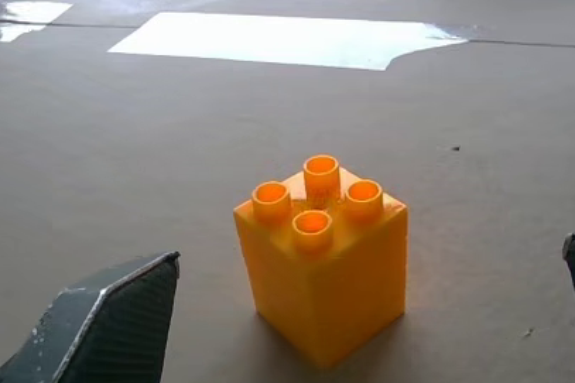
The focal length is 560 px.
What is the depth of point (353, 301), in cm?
14.5
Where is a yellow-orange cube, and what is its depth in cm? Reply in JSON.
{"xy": [321, 233], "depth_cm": 12.9}
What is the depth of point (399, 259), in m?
0.15
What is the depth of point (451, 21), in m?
0.34
